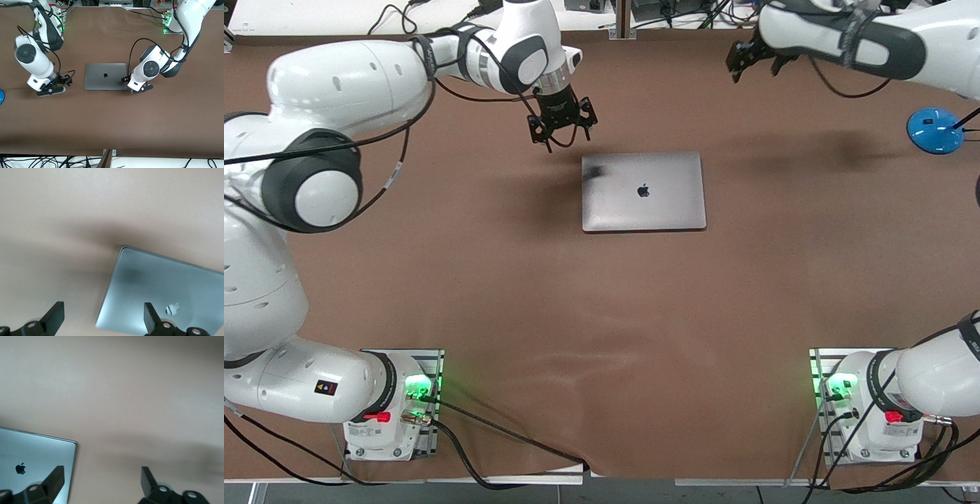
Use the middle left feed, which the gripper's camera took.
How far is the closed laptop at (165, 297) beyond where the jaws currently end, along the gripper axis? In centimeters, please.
13.1 centimeters

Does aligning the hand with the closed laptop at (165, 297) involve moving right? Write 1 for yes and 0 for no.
1

